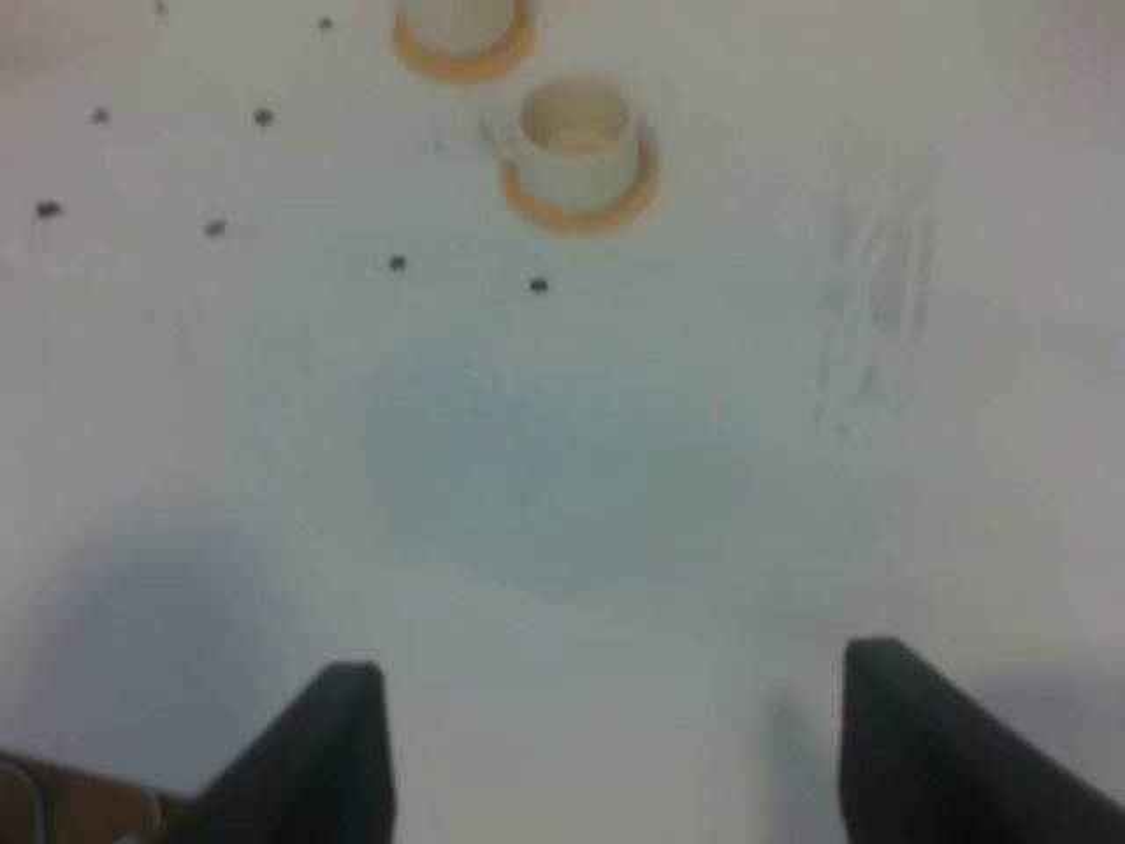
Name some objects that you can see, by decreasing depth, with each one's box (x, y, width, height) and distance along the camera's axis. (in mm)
1. round wooden coaster: [392, 0, 144, 84], 533 mm
2. white cup: [485, 77, 155, 138], 493 mm
3. round wooden coaster: [501, 141, 158, 95], 482 mm

